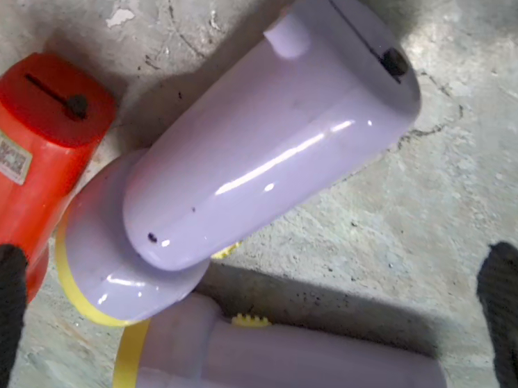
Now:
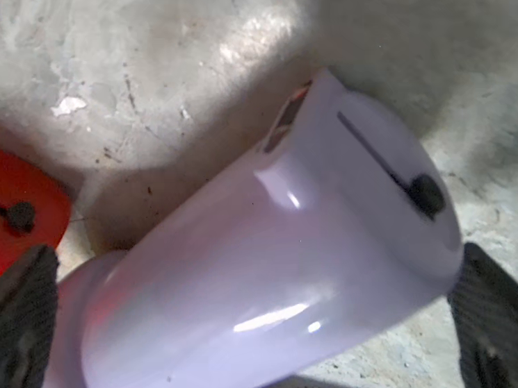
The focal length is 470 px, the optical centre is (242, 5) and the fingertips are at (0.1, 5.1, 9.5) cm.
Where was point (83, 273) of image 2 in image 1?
[118, 163]
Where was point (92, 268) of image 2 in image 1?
[126, 158]
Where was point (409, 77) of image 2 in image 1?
out of view
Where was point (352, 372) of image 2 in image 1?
[344, 275]
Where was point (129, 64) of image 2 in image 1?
out of view
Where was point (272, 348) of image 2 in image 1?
[275, 178]
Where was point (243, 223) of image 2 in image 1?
[256, 78]
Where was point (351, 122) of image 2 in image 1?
[339, 8]
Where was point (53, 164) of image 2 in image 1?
[102, 72]
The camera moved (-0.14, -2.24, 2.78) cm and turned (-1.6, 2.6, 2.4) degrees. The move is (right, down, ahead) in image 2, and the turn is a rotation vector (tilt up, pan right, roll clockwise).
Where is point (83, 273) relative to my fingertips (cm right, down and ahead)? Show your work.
Match in image 1: (118, 163)
Lens distortion: small
Corrected for the turn = (118, 163) rotated by (1.6, -2.6, -2.4) degrees = (103, 156)
Disparity in y = 156 - 273 = -117 px
Pixels from centre = 156 - 5 = 151 px
Depth = (focal length * move down - pixels from centre * move ahead) / disparity = (470 * (-2.24) - 151 * 2.78) / (-117) = (-1052.8 - 419.78) / (-117) = -1472.58 / (-117) = 12.6 cm
Right of the camera ~ -4.3 cm
Down from the camera ~ 6.8 cm
From the fingertips = (right, down, depth) - fingertips = (-4.3, 6.8, 12.6) - (0.1, 5.1, 9.5) = (-4.4, 1.7, 3.1) cm
Would closing now pinch that exact spot? no
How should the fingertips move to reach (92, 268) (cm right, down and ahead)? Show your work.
Match in image 1: (126, 158)
Lens distortion: small
Corrected for the turn = (126, 158) rotated by (1.6, -2.6, -2.4) degrees = (111, 151)
Disparity in y = 151 - 268 = -117 px
Pixels from centre = 151 - 5 = 146 px
Depth = (focal length * move down - pixels from centre * move ahead) / disparity = (470 * (-2.24) - 146 * 2.78) / (-117) = (-1052.8 - 405.88) / (-117) = -1458.68 / (-117) = 12.5 cm
Right of the camera ~ -4.0 cm
Down from the camera ~ 6.6 cm
From the fingertips = (right, down, depth) - fingertips = (-4.0, 6.6, 12.5) - (0.1, 5.1, 9.5) = (-4.1, 1.5, 3.0) cm
Would closing now pinch that exact spot? no
